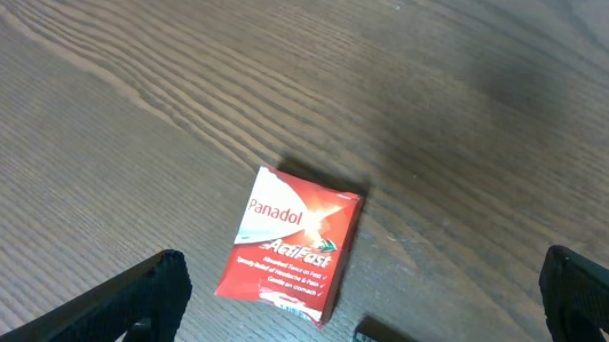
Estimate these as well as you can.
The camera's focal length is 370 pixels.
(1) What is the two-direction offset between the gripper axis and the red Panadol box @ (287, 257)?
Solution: 0.041 m to the left / 0.095 m down
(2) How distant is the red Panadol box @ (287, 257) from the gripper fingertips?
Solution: around 0.145 m
